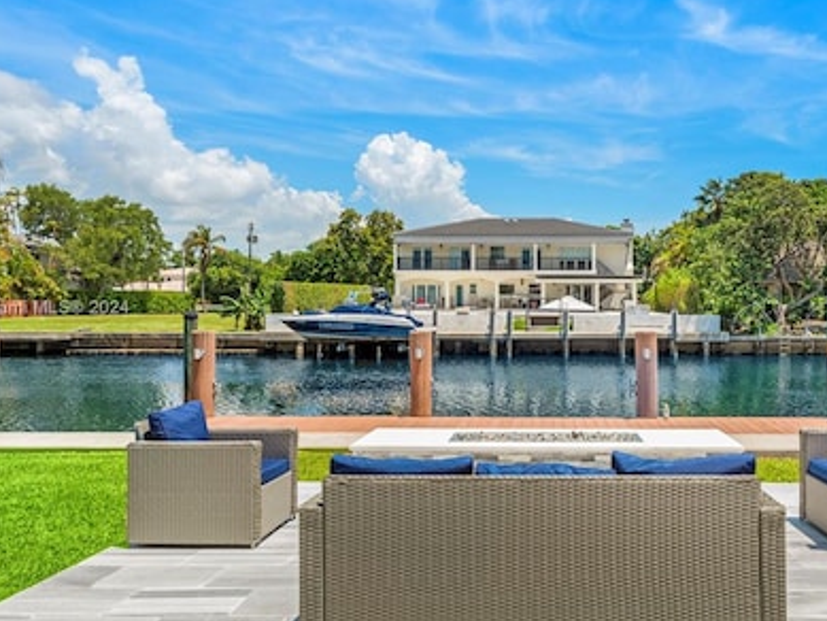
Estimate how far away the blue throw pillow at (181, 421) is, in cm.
543.2
